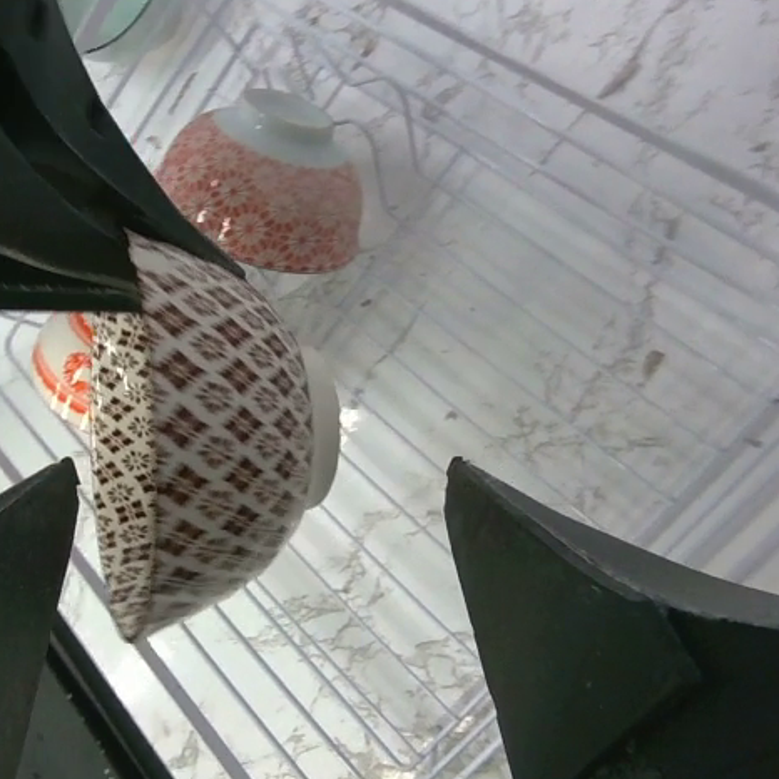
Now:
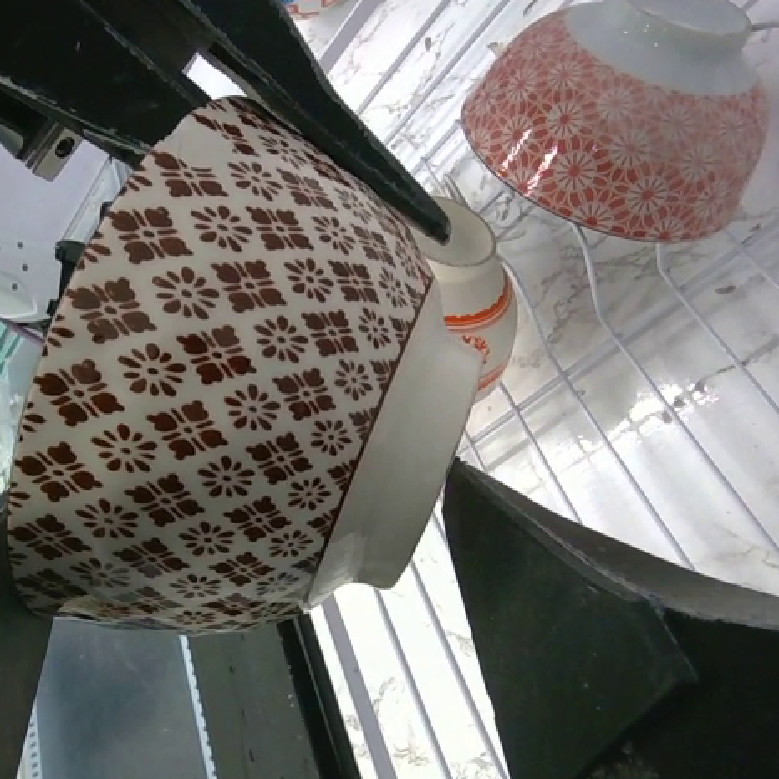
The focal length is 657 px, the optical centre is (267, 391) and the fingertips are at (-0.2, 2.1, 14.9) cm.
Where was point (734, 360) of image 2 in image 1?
[385, 351]
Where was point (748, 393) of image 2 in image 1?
[400, 372]
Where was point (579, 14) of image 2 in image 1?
[222, 115]
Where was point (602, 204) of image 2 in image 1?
[274, 251]
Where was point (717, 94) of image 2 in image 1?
[327, 167]
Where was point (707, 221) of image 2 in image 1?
[343, 254]
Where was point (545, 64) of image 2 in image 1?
[209, 152]
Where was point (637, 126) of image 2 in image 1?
[284, 192]
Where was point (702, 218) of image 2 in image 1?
[340, 252]
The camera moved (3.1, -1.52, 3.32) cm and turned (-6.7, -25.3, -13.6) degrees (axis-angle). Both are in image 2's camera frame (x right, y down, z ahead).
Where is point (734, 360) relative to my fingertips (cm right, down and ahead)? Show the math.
Match in image 1: (385, 351)
Lens distortion: small
Without the rotation = (385, 351) rotated by (6.7, 25.3, 13.6) degrees = (756, 331)
Disparity in y = 331 - 360 = -29 px
Pixels from centre = 331 - 391 = -60 px
Depth = (focal length · move down - pixels from centre · move ahead) / disparity = (657 · (-1.52) - (-60) · 3.32) / (-29) = (-998.64 - (-199.2)) / (-29) = -799.44 / (-29) = 27.6 cm
Right of the camera ≈ 19.9 cm
Down from the camera ≈ -1.3 cm
Offset = (right, down, depth) - fingertips = (19.9, -1.3, 27.6) - (-0.2, 2.1, 14.9) = (20.1, -3.4, 12.7) cm
Between the fingers? no
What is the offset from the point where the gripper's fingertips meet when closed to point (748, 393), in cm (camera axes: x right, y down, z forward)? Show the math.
Match in image 1: (400, 372)
Lens distortion: small
Without the rotation = (400, 372) rotated by (6.7, 25.3, 13.6) degrees = (769, 361)
Disparity in y = 361 - 393 = -32 px
Pixels from centre = 361 - 391 = -30 px
Depth = (focal length · move down - pixels from centre · move ahead) / disparity = (657 · (-1.52) - (-30) · 3.32) / (-32) = (-998.64 - (-99.6)) / (-32) = -899.04 / (-32) = 28.1 cm
Right of the camera ≈ 20.9 cm
Down from the camera ≈ 0.1 cm
Offset = (right, down, depth) - fingertips = (20.9, 0.1, 28.1) - (-0.2, 2.1, 14.9) = (21.1, -2.0, 13.2) cm
Between the fingers? no
